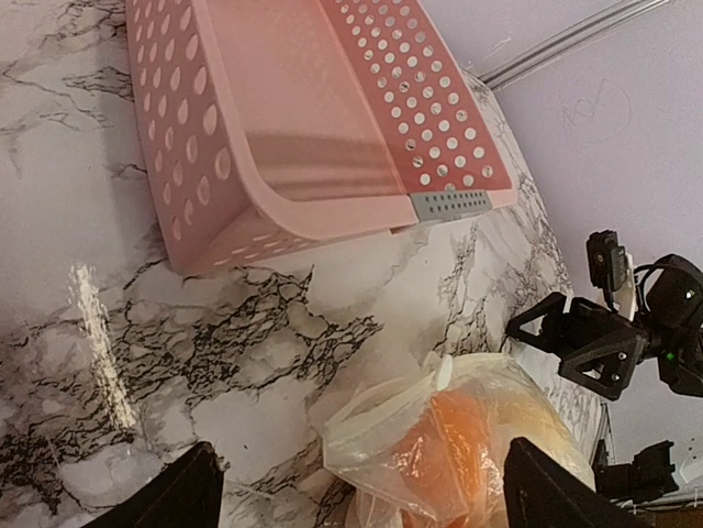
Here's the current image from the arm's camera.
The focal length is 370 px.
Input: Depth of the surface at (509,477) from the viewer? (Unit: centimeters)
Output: 8.8
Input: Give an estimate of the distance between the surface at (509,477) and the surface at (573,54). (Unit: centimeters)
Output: 78.1
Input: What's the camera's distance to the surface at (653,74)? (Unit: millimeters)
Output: 473
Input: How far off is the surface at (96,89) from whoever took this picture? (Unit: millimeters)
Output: 133
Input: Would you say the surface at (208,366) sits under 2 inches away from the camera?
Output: No
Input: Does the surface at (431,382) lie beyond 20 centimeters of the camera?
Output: No
